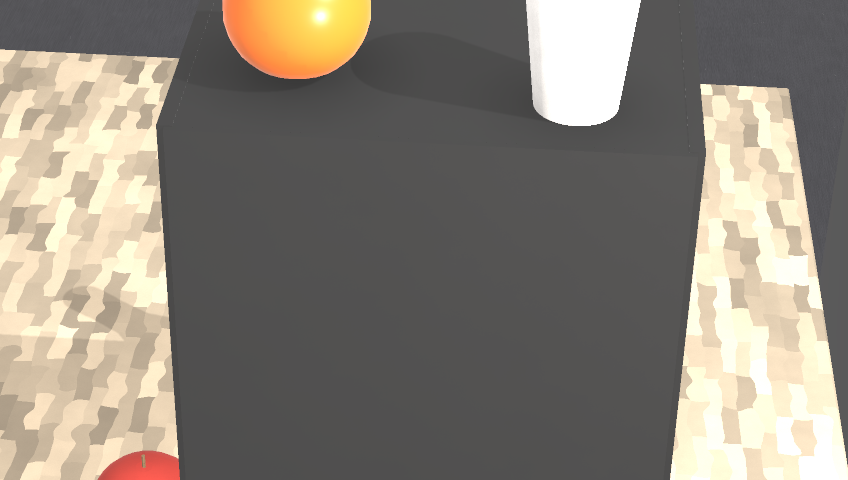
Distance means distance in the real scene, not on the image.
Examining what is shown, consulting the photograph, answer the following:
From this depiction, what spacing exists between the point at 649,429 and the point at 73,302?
0.732 m

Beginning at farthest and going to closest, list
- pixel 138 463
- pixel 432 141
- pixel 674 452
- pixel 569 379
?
pixel 674 452
pixel 138 463
pixel 569 379
pixel 432 141

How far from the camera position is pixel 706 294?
1.757m

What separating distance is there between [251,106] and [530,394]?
226 millimetres

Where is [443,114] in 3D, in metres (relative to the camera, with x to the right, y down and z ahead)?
(0.010, -0.066, 1.069)

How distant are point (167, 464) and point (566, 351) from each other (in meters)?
0.436

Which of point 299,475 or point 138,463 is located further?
point 138,463

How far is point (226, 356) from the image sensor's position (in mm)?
1132

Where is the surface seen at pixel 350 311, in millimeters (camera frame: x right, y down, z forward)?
(-40, 39, 1109)

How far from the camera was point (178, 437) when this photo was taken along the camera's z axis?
3.847 ft

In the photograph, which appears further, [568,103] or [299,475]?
[299,475]

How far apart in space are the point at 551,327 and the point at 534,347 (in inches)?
0.66

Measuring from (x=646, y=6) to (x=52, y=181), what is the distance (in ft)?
2.833

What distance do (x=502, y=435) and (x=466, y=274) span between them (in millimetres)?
113

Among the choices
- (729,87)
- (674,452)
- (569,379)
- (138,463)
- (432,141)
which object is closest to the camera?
(432,141)

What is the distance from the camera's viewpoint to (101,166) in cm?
191.4

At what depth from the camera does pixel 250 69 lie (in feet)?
3.628

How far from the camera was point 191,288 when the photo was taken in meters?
1.108

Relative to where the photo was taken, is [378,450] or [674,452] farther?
[674,452]

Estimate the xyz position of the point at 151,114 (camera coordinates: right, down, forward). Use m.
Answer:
(-0.268, -0.124, 1.995)

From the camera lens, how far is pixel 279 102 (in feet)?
3.533

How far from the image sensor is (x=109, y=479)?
1.439m

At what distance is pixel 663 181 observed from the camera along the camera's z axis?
1048mm
